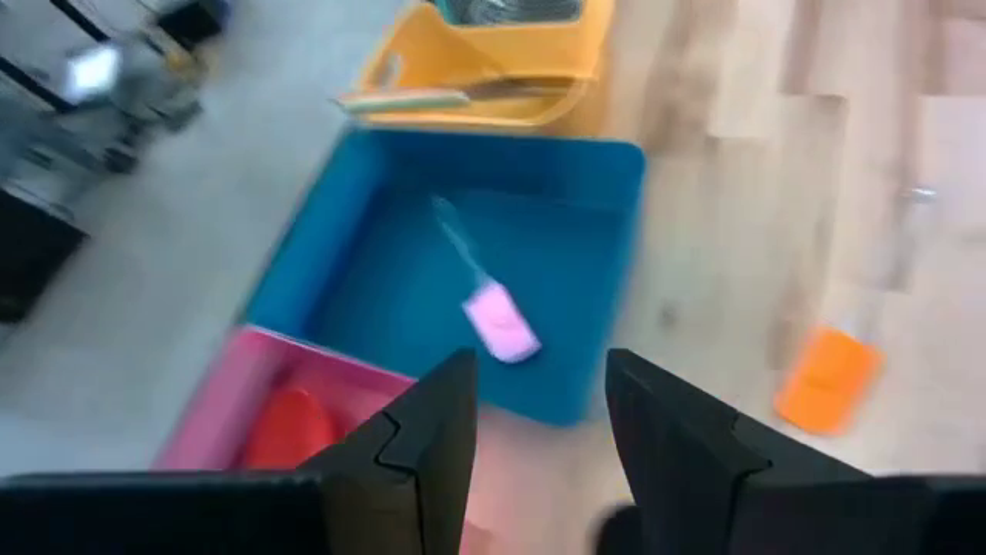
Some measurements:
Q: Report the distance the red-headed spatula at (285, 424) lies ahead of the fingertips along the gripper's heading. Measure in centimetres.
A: 20.9
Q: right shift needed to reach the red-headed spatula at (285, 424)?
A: No.
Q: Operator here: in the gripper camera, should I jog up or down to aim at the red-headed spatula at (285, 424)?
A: down
